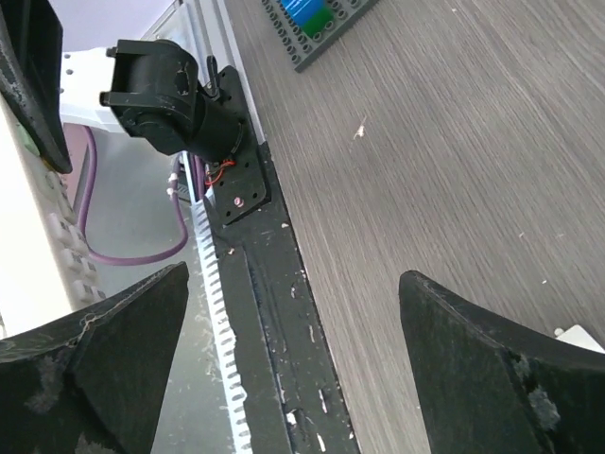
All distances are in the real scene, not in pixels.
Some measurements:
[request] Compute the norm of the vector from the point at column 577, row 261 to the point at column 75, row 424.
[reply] Approximately 28.5 centimeters.
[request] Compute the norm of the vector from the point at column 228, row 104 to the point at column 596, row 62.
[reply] Approximately 35.8 centimeters.
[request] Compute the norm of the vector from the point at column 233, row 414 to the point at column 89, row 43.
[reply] Approximately 60.6 centimeters.
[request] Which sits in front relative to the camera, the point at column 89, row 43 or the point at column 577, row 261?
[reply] The point at column 577, row 261.
